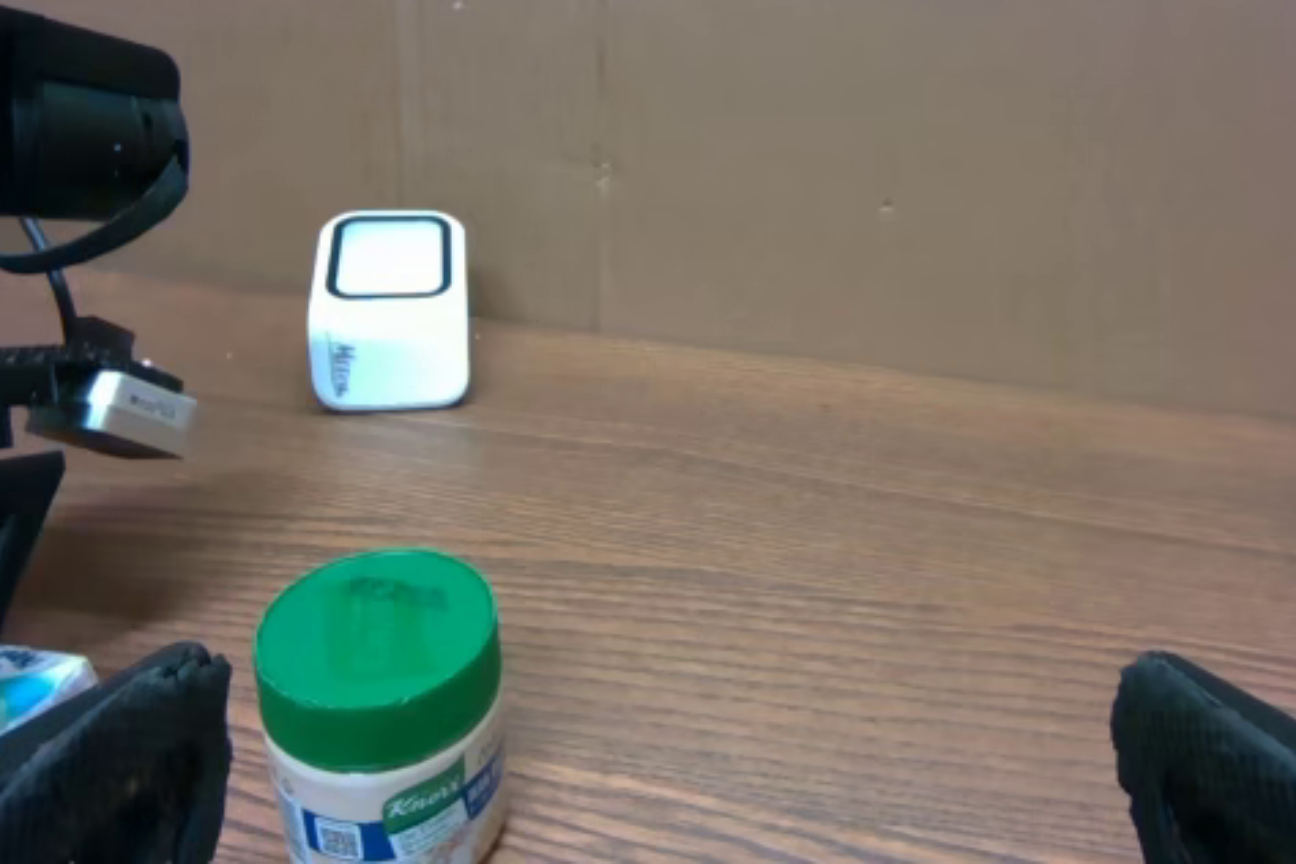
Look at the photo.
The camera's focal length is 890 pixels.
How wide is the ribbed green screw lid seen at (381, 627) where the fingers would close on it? Something like 61 millimetres.
